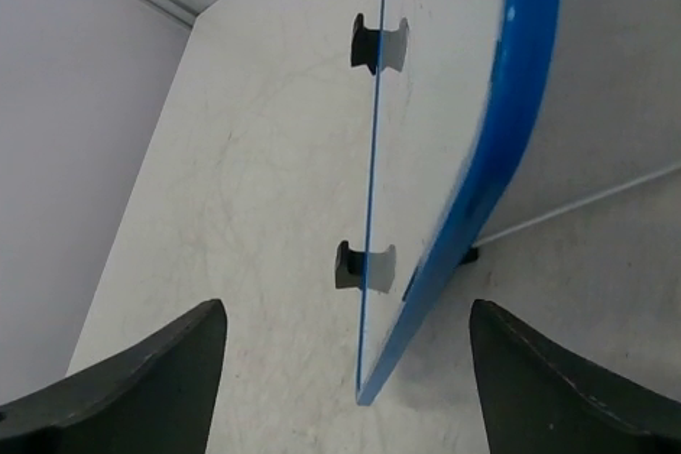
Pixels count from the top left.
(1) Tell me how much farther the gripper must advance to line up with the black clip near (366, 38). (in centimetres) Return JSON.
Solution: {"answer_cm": 22.2}
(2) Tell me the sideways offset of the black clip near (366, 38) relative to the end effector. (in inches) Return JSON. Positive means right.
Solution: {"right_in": 0.4}
